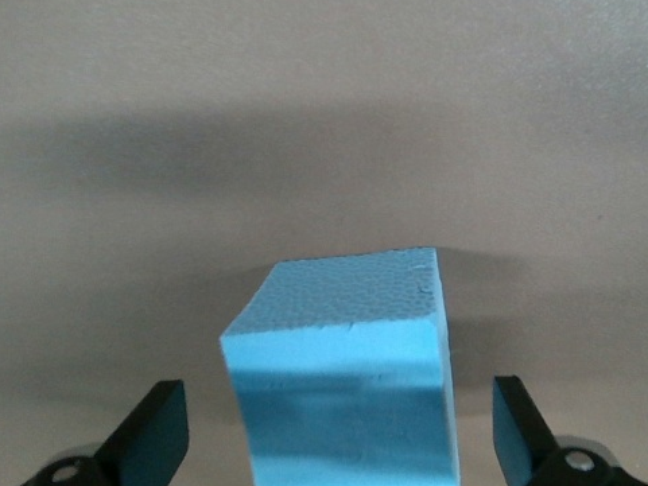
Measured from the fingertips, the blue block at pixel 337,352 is 1.5in away.
